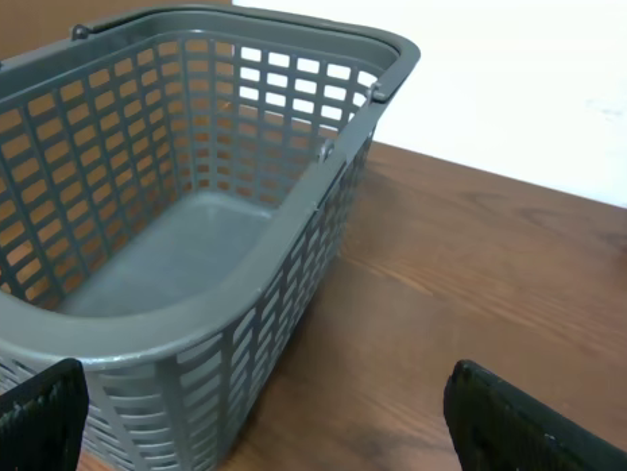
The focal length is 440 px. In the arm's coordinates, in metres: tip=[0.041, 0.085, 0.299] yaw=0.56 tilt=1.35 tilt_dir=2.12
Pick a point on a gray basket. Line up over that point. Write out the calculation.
Gray basket: at (117, 172)
Spot straight below the gripper: below the image
Gap right in the image ≈ -0.159 m
Gap up in the image ≈ 0.372 m
Image right, in the arm's axes = (cos(yaw), sin(yaw)) = (cos(0.56), sin(0.56)) = (0.847, 0.531)
Image up, in the arm's axes = (-sin(yaw), cos(yaw)) = (-0.531, 0.847)
Move = gap right × image right + gap up × image up = -0.159 × (0.847, 0.531) + 0.372 × (-0.531, 0.847) = (-0.332, 0.231) m
New position = tip + move = (0.041, 0.085) + (-0.332, 0.231) = (-0.291, 0.316) m
Length of the move = √((-0.332)² + 0.231²) = 0.404 m
Lined up before the move (within 0.02 m)? 0.404 ≥ 0.02, so no
